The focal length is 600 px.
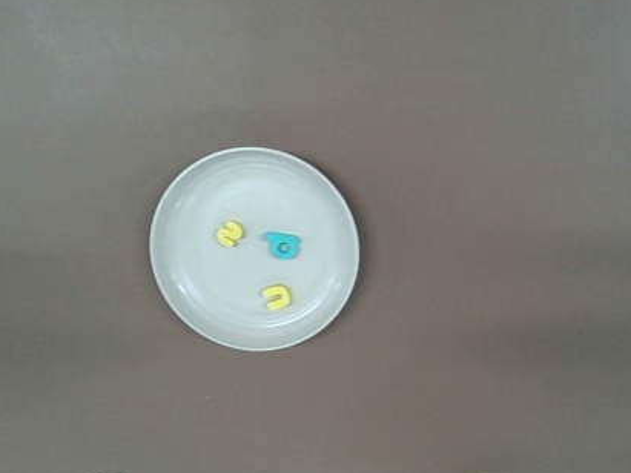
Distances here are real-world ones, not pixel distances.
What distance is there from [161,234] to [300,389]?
21.3 cm

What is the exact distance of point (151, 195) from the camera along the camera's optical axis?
59.2cm

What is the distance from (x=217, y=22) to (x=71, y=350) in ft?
1.202

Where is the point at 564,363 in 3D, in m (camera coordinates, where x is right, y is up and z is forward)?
(0.255, -0.129, 0.588)

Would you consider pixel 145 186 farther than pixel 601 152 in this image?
Yes

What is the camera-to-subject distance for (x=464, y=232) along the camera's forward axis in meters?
0.571

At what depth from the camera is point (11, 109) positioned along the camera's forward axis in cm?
58.7

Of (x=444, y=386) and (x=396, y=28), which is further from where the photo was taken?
(x=444, y=386)

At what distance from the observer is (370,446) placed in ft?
2.051

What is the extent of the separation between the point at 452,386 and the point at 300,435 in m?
0.171

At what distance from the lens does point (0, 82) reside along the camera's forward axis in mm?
583

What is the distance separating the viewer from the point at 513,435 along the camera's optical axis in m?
0.608

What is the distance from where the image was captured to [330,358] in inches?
23.98

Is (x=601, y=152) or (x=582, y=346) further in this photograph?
(x=582, y=346)

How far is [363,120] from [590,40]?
8.42 inches

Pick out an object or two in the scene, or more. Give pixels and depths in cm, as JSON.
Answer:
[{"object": "beige plate", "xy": [254, 248], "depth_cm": 58.6}]

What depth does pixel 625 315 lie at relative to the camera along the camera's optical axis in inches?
22.54

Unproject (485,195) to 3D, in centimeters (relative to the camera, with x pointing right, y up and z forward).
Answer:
(16.3, 3.8, 56.3)
